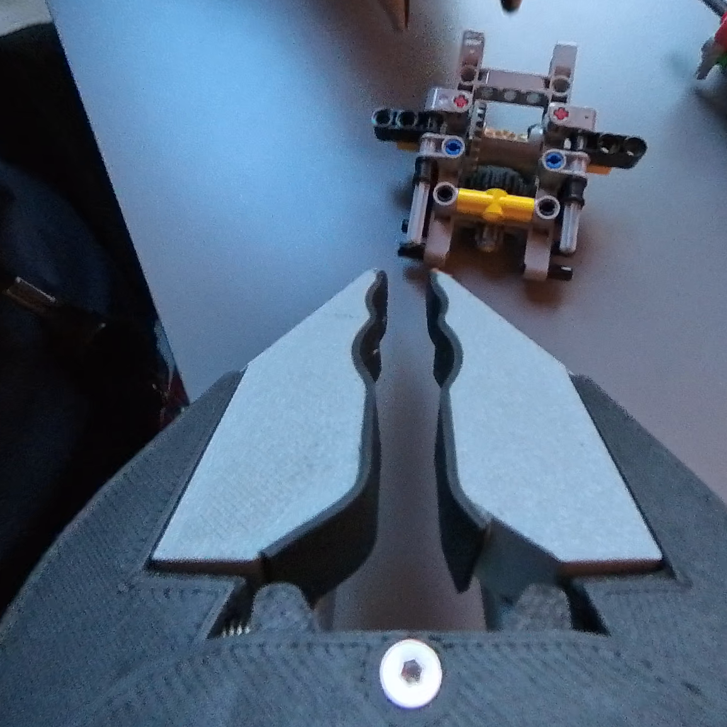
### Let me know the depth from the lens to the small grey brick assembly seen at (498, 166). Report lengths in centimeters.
The range from the camera to the small grey brick assembly seen at (498, 166) is 15.9 cm.

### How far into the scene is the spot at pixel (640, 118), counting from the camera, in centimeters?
The spot at pixel (640, 118) has a depth from the camera of 17.7 cm.

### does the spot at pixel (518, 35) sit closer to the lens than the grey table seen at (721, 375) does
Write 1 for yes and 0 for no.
0

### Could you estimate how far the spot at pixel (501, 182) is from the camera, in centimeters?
The camera is separated from the spot at pixel (501, 182) by 15.5 cm.

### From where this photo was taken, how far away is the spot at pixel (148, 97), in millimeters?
The camera sees the spot at pixel (148, 97) at a depth of 207 mm.

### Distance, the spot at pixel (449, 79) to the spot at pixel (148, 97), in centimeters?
The spot at pixel (449, 79) and the spot at pixel (148, 97) sit about 12.2 cm from each other.

